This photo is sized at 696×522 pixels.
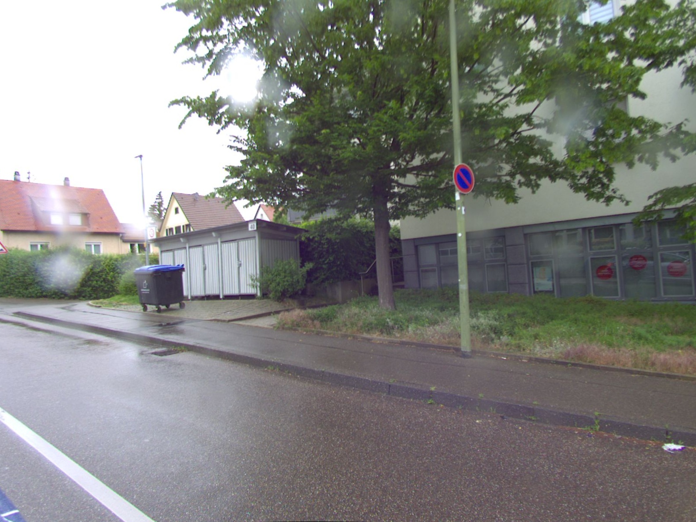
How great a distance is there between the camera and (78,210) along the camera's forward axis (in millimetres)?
41048

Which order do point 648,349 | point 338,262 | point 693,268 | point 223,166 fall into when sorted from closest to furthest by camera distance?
1. point 648,349
2. point 223,166
3. point 693,268
4. point 338,262

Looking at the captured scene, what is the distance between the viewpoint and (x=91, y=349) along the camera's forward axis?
21.0m

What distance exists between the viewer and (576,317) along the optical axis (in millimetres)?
7680

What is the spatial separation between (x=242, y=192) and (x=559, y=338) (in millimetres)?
6926

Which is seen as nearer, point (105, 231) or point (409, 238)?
point (409, 238)

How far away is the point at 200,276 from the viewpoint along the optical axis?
14.1 m

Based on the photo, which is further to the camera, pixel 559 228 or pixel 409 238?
pixel 409 238

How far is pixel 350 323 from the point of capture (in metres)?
8.06

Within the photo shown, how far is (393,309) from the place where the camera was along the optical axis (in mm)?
8921

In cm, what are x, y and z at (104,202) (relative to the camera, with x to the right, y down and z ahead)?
(-2631, -618, 4513)

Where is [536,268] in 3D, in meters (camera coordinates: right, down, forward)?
(4.95, 0.20, 11.86)

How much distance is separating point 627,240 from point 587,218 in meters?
0.94

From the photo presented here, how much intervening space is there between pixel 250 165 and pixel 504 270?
7401 millimetres

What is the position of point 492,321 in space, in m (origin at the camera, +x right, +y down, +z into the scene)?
(2.42, 1.00, 7.54)

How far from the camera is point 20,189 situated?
3952 centimetres

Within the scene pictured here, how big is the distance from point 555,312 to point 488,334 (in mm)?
2262

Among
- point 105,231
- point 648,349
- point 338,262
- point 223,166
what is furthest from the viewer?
point 105,231

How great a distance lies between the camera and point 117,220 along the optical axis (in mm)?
44199

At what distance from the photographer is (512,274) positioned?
11860mm

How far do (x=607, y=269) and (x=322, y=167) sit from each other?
7273 mm

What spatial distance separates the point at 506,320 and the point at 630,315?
275 cm

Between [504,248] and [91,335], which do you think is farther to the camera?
[504,248]
